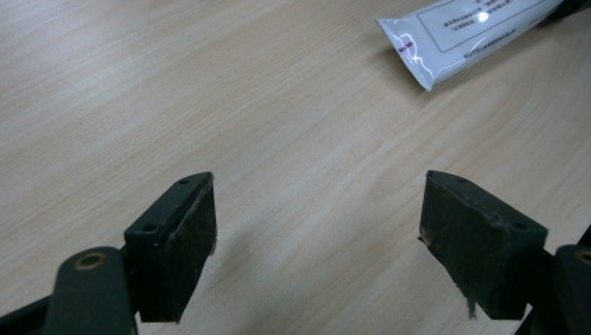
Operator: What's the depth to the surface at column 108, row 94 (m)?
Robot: Roughly 0.153 metres
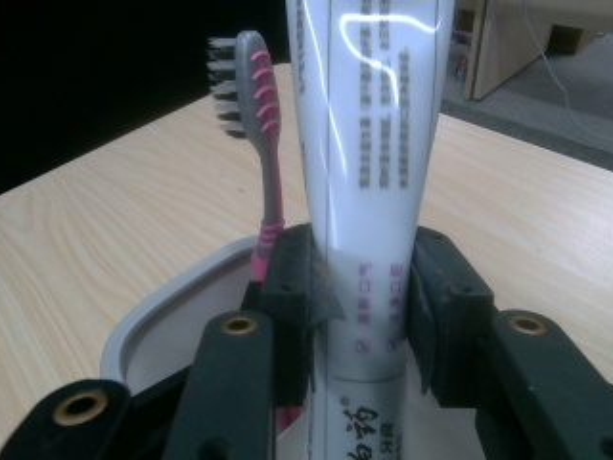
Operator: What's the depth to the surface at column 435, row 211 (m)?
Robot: Roughly 0.312 metres
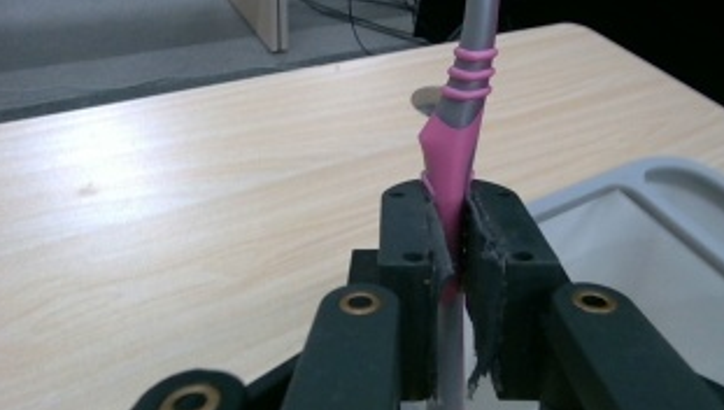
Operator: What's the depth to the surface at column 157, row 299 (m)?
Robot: Roughly 0.251 metres
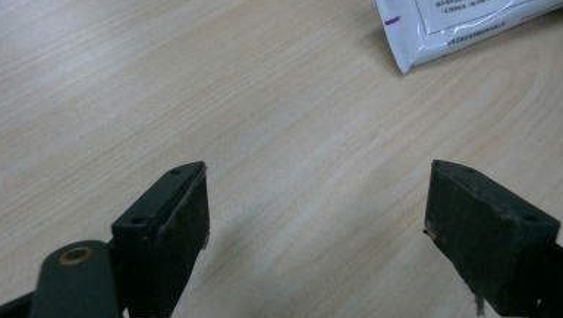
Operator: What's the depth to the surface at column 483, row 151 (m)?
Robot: Roughly 0.133 metres
